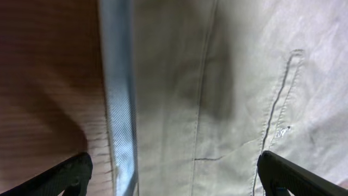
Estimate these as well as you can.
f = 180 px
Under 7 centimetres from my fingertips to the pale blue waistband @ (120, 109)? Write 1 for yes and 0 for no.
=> 1
